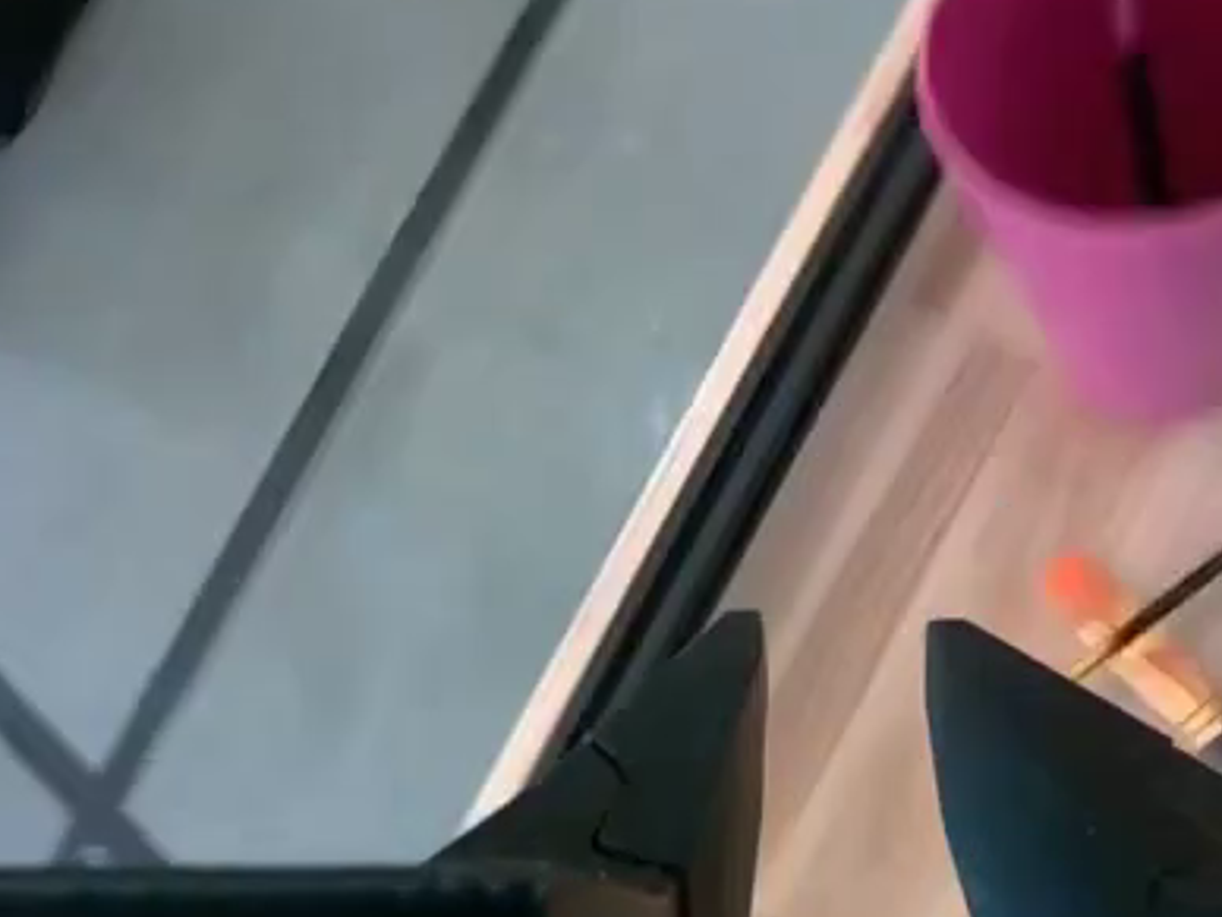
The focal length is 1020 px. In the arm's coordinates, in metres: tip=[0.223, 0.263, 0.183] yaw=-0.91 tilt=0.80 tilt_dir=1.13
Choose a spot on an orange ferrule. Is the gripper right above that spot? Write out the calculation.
Orange ferrule: at (1129, 663)
Going straight down, the gripper lands at: (1090, 765)
Gap right in the image ≈ 0.013 m
Gap up in the image ≈ 0.024 m
Image right, in the arm's axes = (cos(yaw), sin(yaw)) = (cos(-0.91), sin(-0.91)) = (0.614, -0.790)
Image up, in the arm's axes = (-sin(yaw), cos(yaw)) = (0.790, 0.614)
Move = gap right · image right + gap up · image up = 0.013 · (0.614, -0.790) + 0.024 · (0.790, 0.614) = (0.027, 0.004) m
New position = tip + move = (0.223, 0.263) + (0.027, 0.004) = (0.250, 0.267) m
Distance to move = √(0.027² + 0.004²) = 0.027 m
Lined up (within 0.02 m)? 0.027 ≥ 0.02, so no
